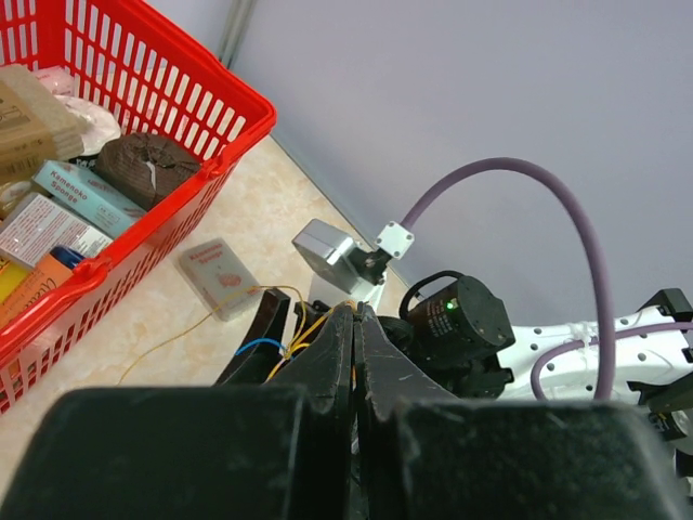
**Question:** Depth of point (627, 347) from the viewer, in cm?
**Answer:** It's about 38.4 centimetres away.

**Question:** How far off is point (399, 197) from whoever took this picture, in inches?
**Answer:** I'd say 32.3 inches.

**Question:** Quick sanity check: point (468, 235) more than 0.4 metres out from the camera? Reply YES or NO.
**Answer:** YES.

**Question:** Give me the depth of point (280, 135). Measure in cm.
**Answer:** 89.3 centimetres or so.

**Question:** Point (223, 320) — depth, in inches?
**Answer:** Estimated at 23.1 inches.

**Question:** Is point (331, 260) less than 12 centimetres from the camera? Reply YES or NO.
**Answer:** NO.

